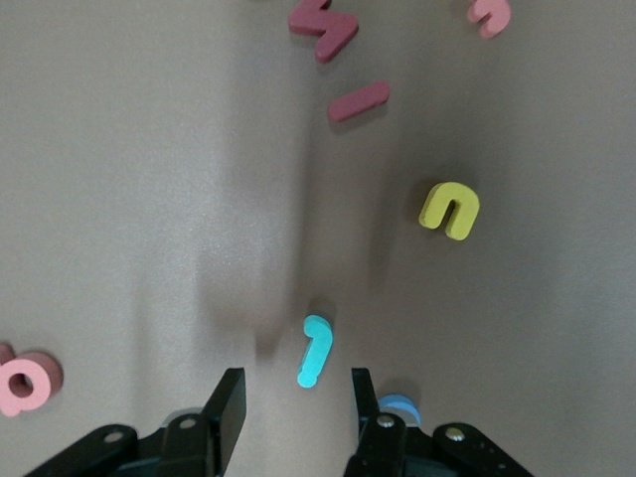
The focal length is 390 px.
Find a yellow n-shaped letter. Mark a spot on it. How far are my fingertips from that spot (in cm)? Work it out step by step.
Where the fingertips would meet: pixel (296, 388), depth ≈ 16.4 cm
Yellow n-shaped letter: pixel (447, 193), depth ≈ 17.7 cm
Forward = object depth − fingertip depth = 17.7 − 16.4 = 1.3 cm
Right of the fingertips ≈ 6.9 cm
Down from the fingertips ≈ -8.5 cm
Total distance = √(forward² + right² + down²) = √(1.3² + 6.9² + (-8.5)²) = 11.0 cm
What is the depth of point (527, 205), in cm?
18.7
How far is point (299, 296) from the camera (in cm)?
18.4
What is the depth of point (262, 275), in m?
0.18
